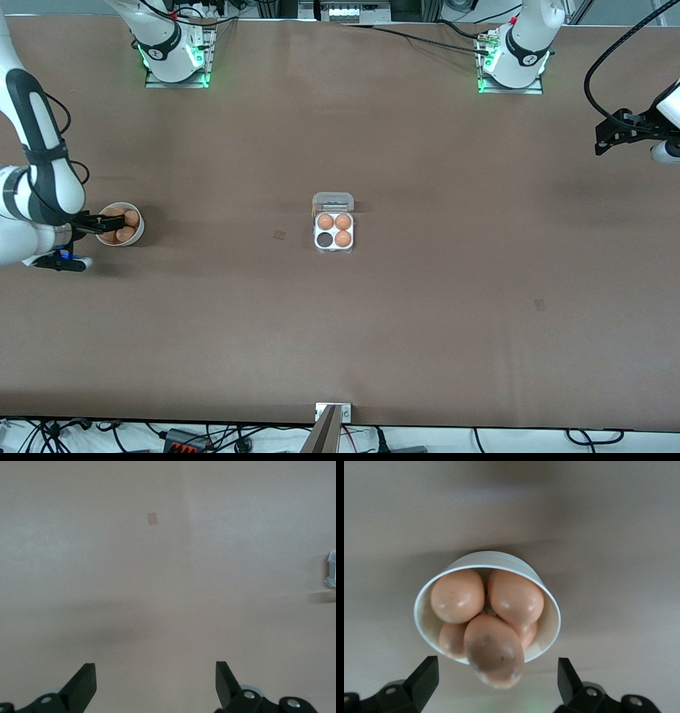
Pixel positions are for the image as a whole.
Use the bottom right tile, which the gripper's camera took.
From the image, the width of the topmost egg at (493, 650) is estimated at 4.0cm.
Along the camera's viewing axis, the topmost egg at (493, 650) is 14.3cm out.
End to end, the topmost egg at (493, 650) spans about 5.8cm.
